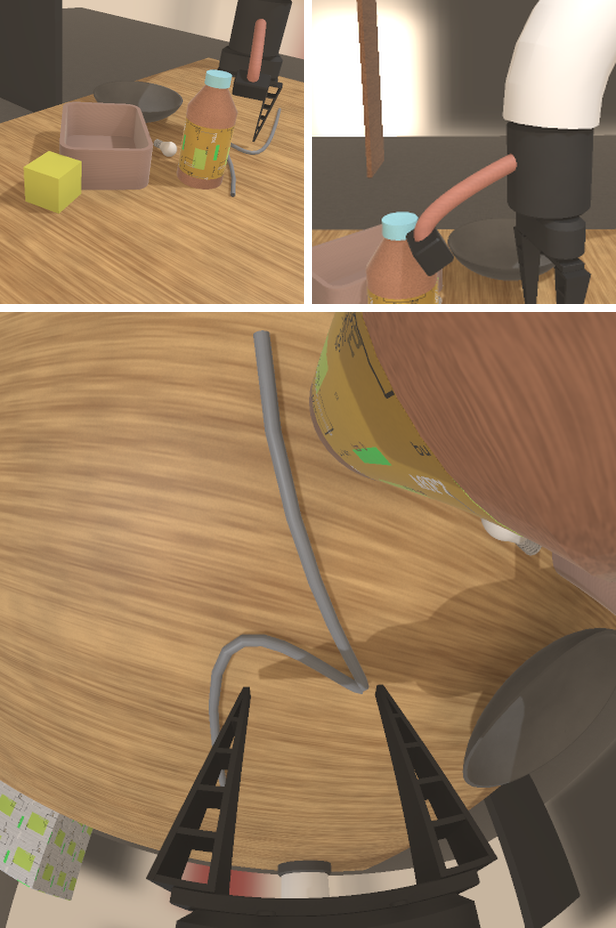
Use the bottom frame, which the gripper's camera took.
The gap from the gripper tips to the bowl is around 20.7 centimeters.
